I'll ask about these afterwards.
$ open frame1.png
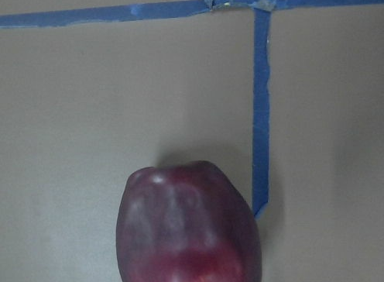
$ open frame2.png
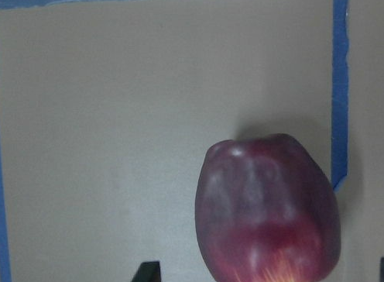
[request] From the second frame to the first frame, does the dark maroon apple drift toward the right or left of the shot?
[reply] left
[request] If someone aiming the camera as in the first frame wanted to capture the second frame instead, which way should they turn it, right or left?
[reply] left
